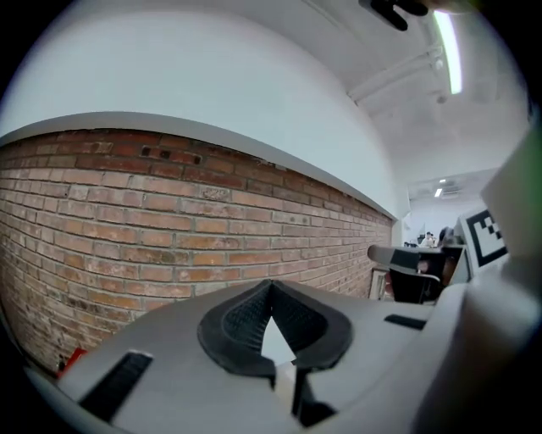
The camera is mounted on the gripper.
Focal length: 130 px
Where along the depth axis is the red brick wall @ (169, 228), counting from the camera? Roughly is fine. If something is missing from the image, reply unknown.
about 36 cm
